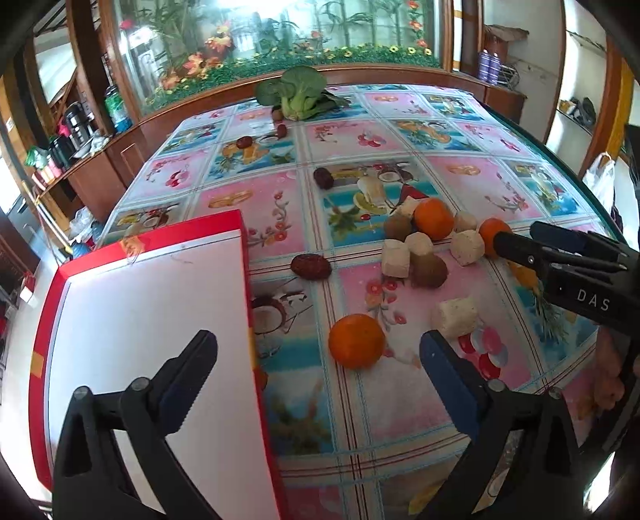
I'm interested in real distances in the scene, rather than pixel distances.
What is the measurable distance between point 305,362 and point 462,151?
0.348 metres

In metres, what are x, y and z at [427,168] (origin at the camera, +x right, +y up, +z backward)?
(0.132, 0.116, -0.261)

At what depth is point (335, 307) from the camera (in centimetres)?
16.8

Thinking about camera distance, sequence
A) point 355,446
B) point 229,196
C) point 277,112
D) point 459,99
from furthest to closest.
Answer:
point 459,99 → point 277,112 → point 229,196 → point 355,446

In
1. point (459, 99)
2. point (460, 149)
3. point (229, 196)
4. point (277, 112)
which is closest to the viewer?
point (229, 196)

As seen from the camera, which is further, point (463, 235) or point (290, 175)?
point (290, 175)

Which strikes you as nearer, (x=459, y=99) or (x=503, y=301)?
(x=503, y=301)

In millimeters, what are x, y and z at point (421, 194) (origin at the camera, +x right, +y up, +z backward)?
(108, 72, -233)

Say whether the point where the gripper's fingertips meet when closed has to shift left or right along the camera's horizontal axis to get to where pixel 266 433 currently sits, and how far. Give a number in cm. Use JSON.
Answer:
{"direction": "left", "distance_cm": 2.5}

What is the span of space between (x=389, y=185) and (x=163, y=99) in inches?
54.03

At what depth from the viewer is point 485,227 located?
0.553 feet

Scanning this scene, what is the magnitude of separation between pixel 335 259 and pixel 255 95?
0.364 metres

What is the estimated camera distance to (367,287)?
174mm

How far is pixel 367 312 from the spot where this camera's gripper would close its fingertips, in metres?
0.046

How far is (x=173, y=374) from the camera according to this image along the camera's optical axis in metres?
0.070

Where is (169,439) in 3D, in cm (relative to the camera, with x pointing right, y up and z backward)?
(-9.7, -11.5, -10.7)

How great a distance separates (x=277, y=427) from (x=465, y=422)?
105mm

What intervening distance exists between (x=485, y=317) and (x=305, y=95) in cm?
41.4

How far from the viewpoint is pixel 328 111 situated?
1.334 ft

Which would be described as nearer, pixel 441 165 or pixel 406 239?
pixel 406 239

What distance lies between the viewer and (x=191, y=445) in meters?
0.107

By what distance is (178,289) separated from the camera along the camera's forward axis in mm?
182

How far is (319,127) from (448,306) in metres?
0.341

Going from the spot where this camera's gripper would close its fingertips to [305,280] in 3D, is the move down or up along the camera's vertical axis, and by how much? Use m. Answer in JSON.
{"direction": "up", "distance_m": 0.023}

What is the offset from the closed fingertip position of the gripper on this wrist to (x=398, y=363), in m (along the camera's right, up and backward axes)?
(0.051, -0.027, -0.008)

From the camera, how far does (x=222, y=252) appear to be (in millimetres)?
203

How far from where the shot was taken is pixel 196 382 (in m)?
0.082
